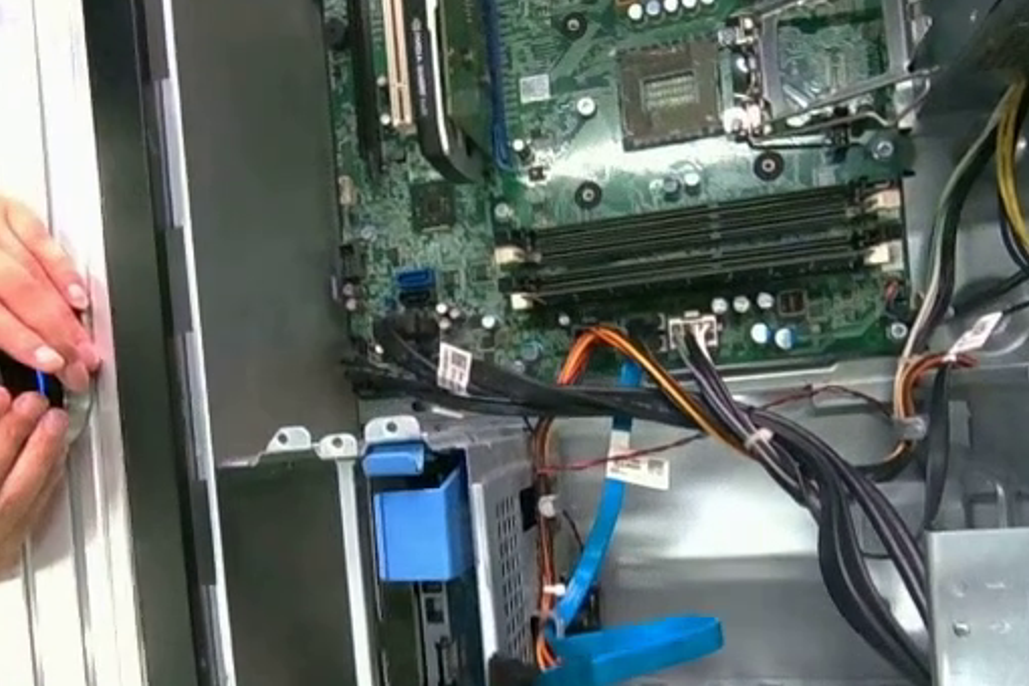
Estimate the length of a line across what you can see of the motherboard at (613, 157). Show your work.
True size ≈ 25.2 cm
Endpoints: (337, 157), (906, 157)
Size in pixels = 906 - 337 = 569 px
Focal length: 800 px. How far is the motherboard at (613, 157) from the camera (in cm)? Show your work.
Depth = focal length · true size / size in pixels = 800 · 25.2 / 569 = 35.4 cm
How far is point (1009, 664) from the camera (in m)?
0.187
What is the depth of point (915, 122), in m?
0.324
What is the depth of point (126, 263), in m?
0.242
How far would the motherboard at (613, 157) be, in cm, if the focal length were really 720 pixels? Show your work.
Depth = focal length · true size / size in pixels = 720 · 25.2 / 569 = 31.9 cm
